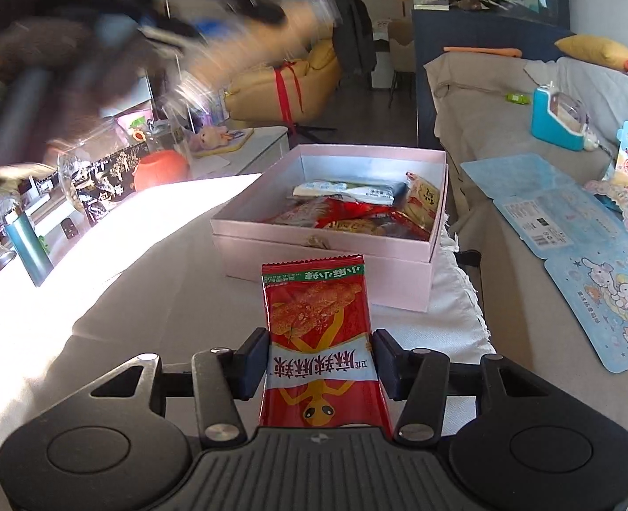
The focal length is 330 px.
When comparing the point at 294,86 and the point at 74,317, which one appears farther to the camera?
the point at 294,86

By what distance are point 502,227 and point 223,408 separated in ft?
1.823

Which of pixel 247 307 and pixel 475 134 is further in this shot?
pixel 475 134

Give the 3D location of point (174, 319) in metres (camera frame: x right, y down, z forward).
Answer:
(-0.129, 0.059, 0.280)

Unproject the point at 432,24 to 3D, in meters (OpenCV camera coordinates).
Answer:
(0.632, -1.245, 1.372)

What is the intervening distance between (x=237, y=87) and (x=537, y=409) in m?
1.971

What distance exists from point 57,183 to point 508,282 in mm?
2392

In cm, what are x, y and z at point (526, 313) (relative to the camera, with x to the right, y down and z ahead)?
(26.8, 7.3, 34.9)

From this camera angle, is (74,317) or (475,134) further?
(475,134)

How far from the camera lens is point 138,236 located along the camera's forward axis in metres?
0.425

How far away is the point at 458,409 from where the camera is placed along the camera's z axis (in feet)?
0.590

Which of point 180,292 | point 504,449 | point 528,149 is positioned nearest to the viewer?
point 504,449

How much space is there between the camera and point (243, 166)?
0.927m

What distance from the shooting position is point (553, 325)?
12.30 inches

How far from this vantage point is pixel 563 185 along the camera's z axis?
1.753 feet

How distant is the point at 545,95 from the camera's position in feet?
2.170

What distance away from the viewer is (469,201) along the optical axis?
27.10 inches

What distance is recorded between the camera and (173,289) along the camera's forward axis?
31.8cm

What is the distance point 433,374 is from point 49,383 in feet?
1.094

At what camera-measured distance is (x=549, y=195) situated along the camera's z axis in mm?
519

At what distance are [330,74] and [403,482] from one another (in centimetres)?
202.1

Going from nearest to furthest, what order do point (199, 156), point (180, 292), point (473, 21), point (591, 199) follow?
point (180, 292)
point (591, 199)
point (199, 156)
point (473, 21)

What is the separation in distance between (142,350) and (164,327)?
3.1 cm
